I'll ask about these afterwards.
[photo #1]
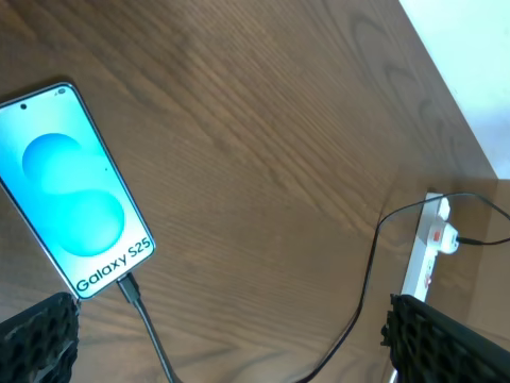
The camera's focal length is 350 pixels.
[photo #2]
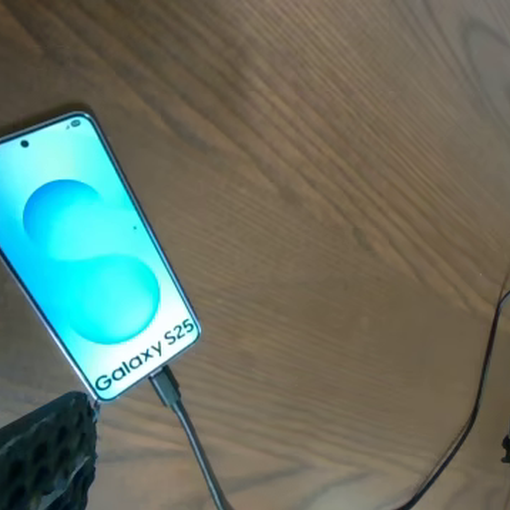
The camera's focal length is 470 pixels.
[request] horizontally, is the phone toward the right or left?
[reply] left
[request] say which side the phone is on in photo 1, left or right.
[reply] left
